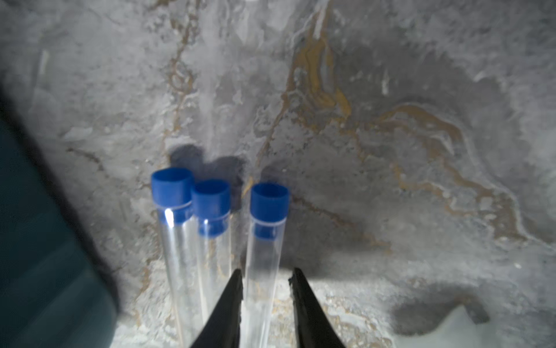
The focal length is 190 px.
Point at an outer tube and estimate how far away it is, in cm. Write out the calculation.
Position in the image: (263, 240)
Edges: (245, 264), (278, 266)
Span in the image = sqrt((278 - 245)^2 + (266 - 264)^2) = 33 px
Actual span ≈ 1.6 cm
Distance from the camera = focal length * actual span / span in the image = 190 * 1.6 / 33 = 9.2 cm
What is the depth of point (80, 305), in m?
0.089
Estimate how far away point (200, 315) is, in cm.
11.2
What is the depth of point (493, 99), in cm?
7.0
